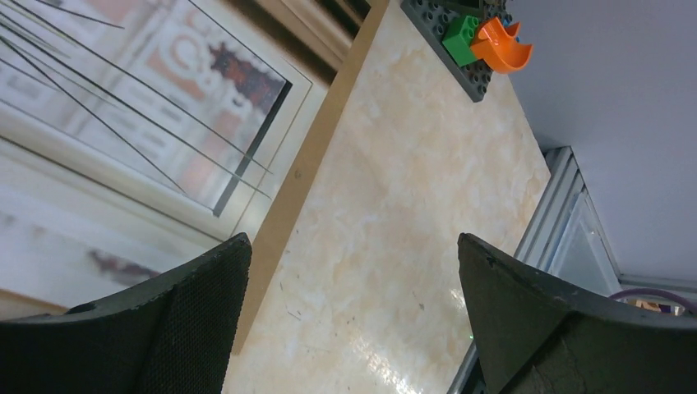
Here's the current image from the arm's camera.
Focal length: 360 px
[request] Now determine: the surface at (565, 60) or the surface at (85, 74), which is farther from the camera?
[reply] the surface at (565, 60)
[request] Which is farther away in this picture, the surface at (576, 291) or the surface at (381, 290)?
[reply] the surface at (381, 290)
[request] i need the depth for the surface at (533, 280)
[reply] approx. 95 millimetres
[request] Find how much deeper the surface at (249, 291) is than the surface at (70, 61) in this image.
[reply] approx. 50 millimetres
[request] Checking: how far is the surface at (85, 74) from the surface at (533, 280)?
[reply] approx. 209 millimetres
[request] Between the surface at (381, 290) and the surface at (249, 291), what's the distance?
[reply] approx. 111 millimetres
